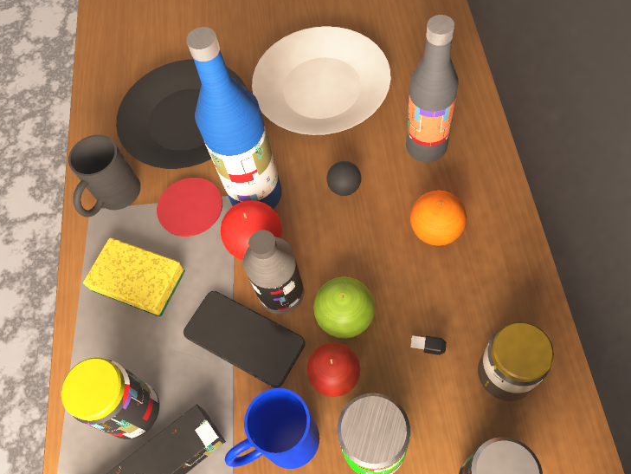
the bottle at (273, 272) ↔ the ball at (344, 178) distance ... 19.8 centimetres
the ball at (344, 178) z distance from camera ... 82.6 centimetres
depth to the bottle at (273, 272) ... 69.4 centimetres
